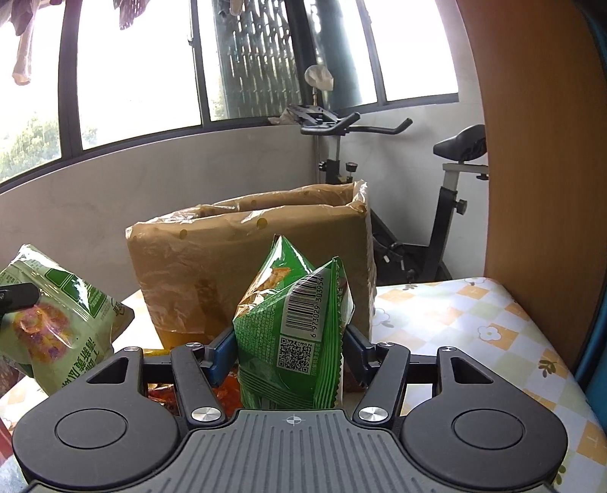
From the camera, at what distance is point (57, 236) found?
2.953ft

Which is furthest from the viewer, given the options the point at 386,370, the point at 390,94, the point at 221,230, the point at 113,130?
the point at 390,94

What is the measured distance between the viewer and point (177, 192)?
3.976 feet

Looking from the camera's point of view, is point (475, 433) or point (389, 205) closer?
point (475, 433)

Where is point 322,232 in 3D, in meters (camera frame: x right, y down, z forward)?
(0.024, -0.029, 0.244)

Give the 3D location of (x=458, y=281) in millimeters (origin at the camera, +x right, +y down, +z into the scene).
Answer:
(347, 31, 528)

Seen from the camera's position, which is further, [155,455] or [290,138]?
[290,138]

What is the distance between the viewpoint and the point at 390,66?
3.909 ft

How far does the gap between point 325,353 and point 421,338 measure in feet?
1.12

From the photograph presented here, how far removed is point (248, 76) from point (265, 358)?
1.88m

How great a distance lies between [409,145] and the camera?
1.17 meters

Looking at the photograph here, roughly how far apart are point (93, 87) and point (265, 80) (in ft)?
3.55

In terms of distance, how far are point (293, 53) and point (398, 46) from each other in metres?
0.82

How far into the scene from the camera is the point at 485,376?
66mm

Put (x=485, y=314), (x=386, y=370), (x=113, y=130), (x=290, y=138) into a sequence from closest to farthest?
(x=386, y=370) < (x=485, y=314) < (x=113, y=130) < (x=290, y=138)

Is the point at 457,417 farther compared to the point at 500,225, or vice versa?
the point at 500,225

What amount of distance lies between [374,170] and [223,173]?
2.537 feet

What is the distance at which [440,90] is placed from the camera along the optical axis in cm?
104.6

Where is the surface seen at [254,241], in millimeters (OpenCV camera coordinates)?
(-36, -24, 261)

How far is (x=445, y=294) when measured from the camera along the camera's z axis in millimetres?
489

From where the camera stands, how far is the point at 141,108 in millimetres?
1126

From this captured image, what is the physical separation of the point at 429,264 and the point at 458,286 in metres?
0.54

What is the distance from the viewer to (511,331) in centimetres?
34.1
